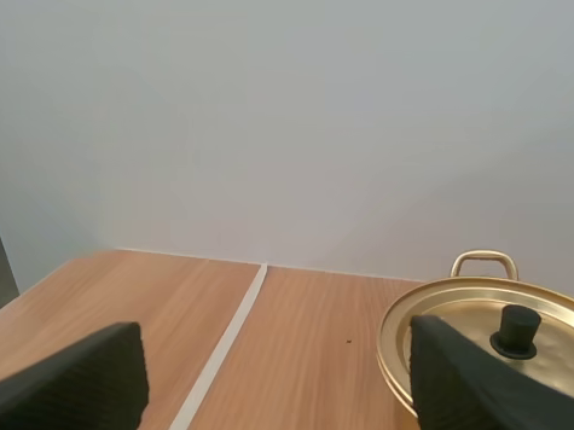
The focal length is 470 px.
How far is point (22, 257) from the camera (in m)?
0.589
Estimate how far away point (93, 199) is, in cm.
53.5
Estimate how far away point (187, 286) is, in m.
0.487
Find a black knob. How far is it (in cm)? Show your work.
Pixel: (514, 329)
Edge pixels: (511, 357), (518, 306)
Size in the image = sqrt((518 - 511)^2 + (357 - 306)^2) = 51 px
True size: about 3.1 cm
Depth = focal length * true size / size in the image = 470 * 3.1 / 51 = 28.6 cm
